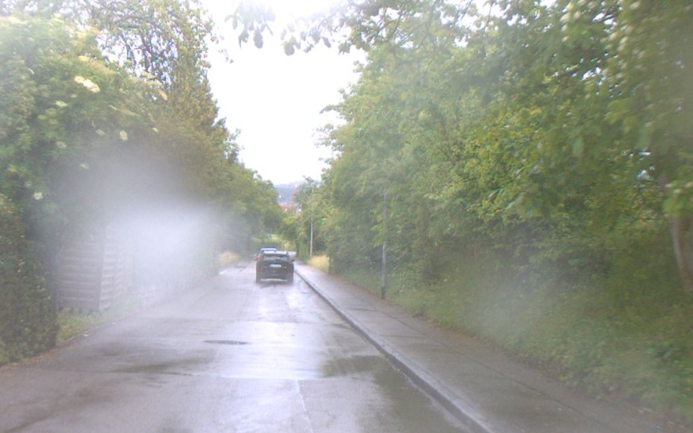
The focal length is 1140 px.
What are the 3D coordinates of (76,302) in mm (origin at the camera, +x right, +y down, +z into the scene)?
(-5694, 1720, 23850)

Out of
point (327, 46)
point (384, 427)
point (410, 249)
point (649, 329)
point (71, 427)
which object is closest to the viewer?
point (71, 427)

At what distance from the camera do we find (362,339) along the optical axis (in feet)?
67.4

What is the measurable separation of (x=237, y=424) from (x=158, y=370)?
4.37 metres

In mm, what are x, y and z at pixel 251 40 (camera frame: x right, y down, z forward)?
(-917, -1611, 10995)

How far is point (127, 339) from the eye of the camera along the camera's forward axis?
18.5m

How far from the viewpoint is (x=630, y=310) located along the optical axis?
1357 cm

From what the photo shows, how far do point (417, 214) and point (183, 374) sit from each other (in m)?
17.3

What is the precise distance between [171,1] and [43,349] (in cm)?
1773

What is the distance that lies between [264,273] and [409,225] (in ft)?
73.3

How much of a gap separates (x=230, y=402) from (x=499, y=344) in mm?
7088

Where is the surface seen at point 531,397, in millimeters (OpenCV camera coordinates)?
(1884, 1758, 11737)

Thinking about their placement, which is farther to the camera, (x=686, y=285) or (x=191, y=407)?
(x=686, y=285)

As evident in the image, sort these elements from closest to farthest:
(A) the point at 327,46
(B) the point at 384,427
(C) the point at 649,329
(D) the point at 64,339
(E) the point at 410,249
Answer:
(B) the point at 384,427
(C) the point at 649,329
(A) the point at 327,46
(D) the point at 64,339
(E) the point at 410,249

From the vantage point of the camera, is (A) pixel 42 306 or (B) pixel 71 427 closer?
(B) pixel 71 427

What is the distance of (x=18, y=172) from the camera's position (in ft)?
48.3

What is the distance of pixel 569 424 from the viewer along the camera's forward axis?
9.81 m

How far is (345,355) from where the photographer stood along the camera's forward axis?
17804 mm

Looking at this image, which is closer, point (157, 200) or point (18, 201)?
point (18, 201)

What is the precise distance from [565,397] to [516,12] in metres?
4.72

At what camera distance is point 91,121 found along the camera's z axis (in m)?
15.1

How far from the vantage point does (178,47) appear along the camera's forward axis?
32.7 m

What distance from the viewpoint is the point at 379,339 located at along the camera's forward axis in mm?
19975
